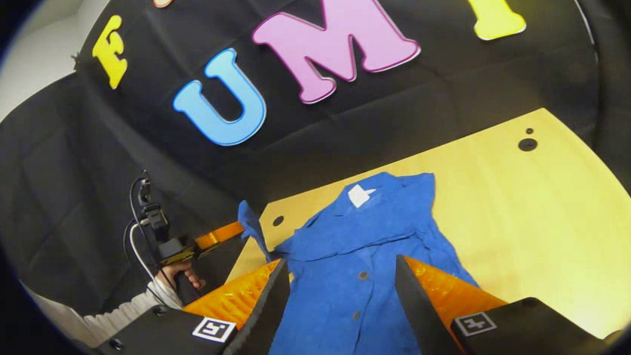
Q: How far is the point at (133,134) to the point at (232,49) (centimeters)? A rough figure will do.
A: 70 cm
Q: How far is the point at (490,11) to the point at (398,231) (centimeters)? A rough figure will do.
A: 66 cm
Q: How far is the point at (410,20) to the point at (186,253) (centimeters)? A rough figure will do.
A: 73 cm
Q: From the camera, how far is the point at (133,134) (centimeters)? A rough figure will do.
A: 86 cm
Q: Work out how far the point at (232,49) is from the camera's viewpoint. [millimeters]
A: 568 mm
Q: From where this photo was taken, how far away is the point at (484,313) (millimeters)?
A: 64 mm
